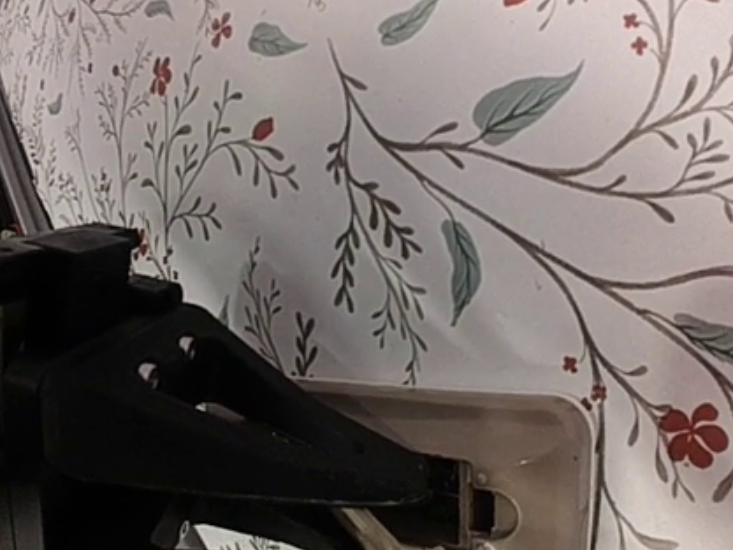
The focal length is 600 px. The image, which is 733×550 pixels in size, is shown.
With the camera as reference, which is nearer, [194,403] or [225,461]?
[225,461]

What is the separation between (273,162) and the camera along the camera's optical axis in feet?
0.657

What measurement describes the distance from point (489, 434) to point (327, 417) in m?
0.038

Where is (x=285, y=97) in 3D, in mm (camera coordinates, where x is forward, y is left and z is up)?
(197, 27, 60)

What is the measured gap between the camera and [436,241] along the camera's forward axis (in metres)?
0.159

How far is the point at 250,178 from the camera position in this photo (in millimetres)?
208

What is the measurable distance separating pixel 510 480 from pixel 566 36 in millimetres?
105

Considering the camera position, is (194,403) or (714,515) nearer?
(714,515)

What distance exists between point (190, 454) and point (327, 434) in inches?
1.44

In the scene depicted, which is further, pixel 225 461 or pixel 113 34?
pixel 113 34

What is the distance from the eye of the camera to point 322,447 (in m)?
0.136

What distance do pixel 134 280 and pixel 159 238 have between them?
9.5 centimetres

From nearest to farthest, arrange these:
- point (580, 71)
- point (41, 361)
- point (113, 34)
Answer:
point (41, 361) → point (580, 71) → point (113, 34)

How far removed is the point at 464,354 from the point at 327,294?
5.1cm

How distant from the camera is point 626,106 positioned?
125 mm

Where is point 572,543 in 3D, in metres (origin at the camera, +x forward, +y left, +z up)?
(0.117, -0.045, -0.058)

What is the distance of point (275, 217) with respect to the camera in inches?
7.86

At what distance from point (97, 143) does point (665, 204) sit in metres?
0.275

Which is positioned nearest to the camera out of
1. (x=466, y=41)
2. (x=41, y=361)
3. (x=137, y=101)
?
(x=41, y=361)

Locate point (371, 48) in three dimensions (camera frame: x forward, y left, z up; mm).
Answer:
(172, -2, 68)

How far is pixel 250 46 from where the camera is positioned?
20.9cm

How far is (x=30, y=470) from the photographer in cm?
10.5

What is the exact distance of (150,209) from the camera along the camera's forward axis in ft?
0.833
